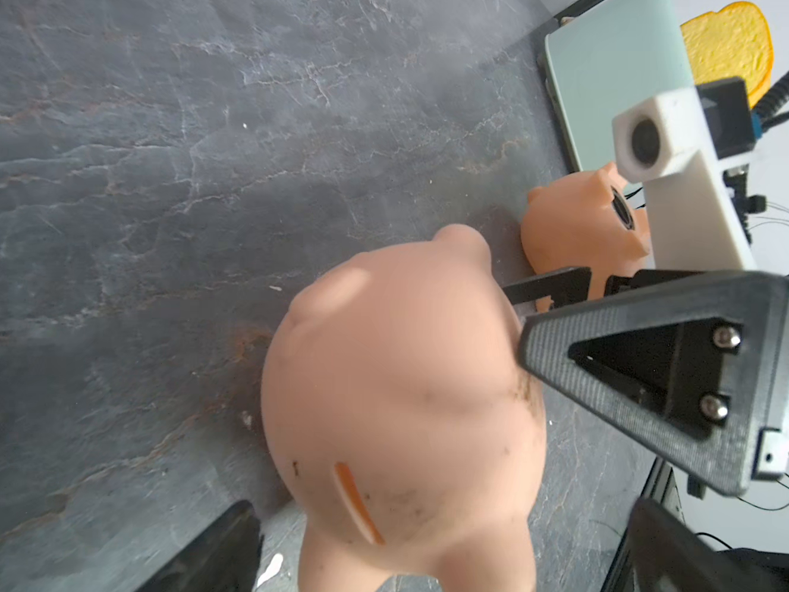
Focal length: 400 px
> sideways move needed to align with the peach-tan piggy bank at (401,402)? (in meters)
0.012 m to the left
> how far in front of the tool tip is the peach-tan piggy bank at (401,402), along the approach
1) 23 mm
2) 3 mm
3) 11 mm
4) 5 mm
1)
